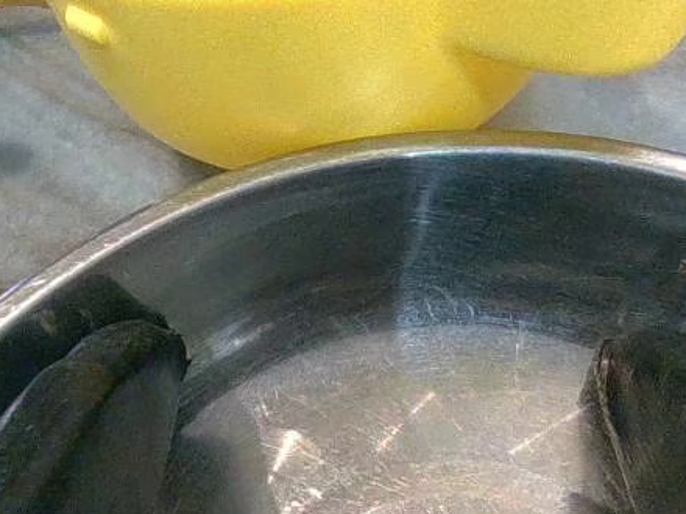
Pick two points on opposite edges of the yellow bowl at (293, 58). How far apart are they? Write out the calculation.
Physical span ≈ 8.3 cm
Opposite edges: (83, 58), (660, 58)
Span in pixels = 660 − 83 = 577 px
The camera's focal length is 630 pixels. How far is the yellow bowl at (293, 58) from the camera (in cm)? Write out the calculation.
Distance from the camera = focal length × physical span / span in pixels = 630 × 8.3 / 577 = 9.1 cm
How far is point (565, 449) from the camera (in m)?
0.100
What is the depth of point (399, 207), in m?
0.096
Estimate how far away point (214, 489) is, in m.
0.101
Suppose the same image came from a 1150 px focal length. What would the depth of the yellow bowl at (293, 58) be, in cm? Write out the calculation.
Distance from the camera = focal length × physical span / span in pixels = 1150 × 8.3 / 577 = 16.5 cm
